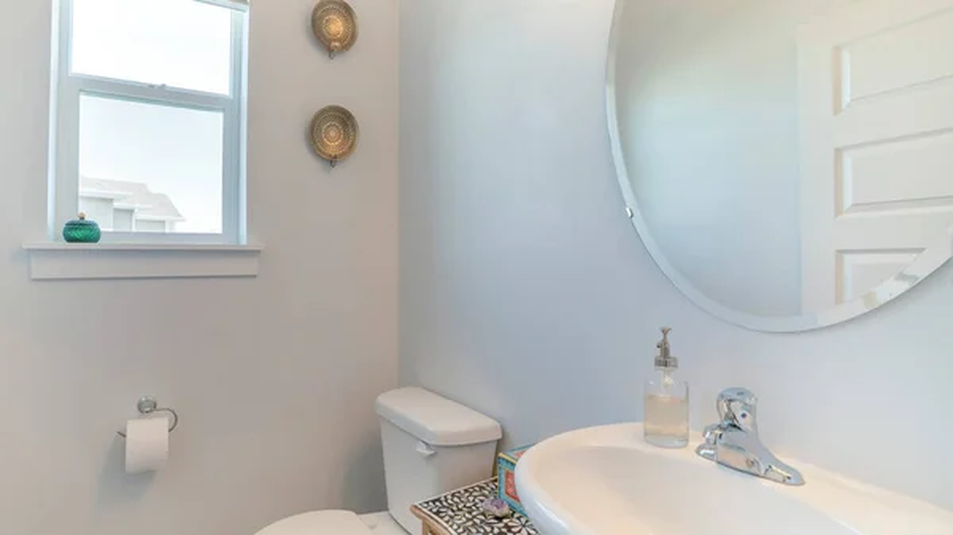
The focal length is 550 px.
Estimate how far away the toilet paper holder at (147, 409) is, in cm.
162.3
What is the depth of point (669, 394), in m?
0.878
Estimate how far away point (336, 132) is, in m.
1.907
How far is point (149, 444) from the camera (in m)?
1.533
